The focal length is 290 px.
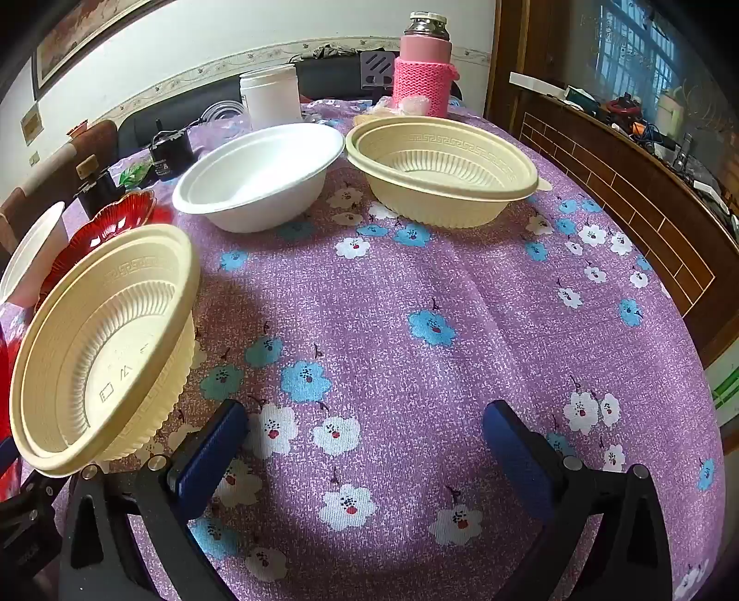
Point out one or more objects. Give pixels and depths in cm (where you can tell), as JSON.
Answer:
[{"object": "purple flowered tablecloth", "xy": [416, 296], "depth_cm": 15.2}, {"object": "pink flask", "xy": [423, 70]}, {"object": "white jar", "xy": [270, 97], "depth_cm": 28.4}]

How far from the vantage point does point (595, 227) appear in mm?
196

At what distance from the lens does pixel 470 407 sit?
0.116 meters

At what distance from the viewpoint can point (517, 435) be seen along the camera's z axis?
0.258 ft

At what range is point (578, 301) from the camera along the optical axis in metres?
0.152

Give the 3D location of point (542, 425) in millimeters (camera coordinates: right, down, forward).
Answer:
(83, 50, 108)

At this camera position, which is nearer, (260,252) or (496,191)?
(496,191)

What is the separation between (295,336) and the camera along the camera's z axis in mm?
138

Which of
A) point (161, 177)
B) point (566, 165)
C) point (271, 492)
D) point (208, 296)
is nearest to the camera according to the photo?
point (271, 492)

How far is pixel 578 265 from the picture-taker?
17.3 cm

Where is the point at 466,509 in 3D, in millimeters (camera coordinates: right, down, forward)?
(41, 76, 89)

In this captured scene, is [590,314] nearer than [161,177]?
Yes

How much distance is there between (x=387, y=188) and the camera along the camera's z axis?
0.166 meters

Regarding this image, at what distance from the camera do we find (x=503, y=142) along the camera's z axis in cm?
19.2

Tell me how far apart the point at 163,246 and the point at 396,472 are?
0.157 meters

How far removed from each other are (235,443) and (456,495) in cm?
9.0

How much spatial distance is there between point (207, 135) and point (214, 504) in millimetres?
541

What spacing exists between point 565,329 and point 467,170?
170mm
